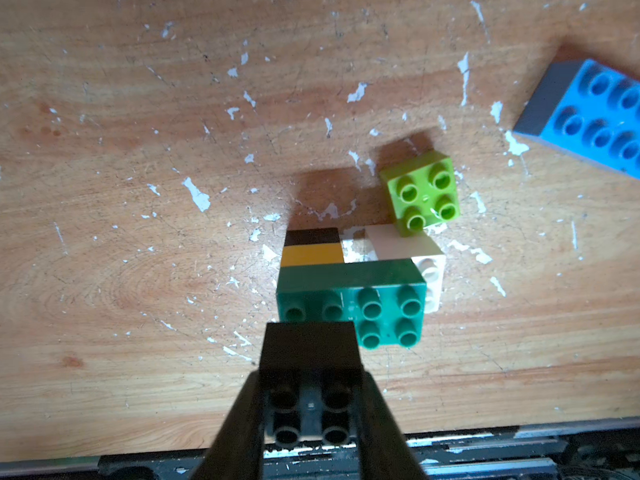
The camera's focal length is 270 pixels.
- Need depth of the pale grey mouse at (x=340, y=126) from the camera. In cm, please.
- I can't spot any pale grey mouse.
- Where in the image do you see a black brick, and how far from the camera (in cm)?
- (x=309, y=353), 8.5 centimetres
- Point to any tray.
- I can't spot any tray.
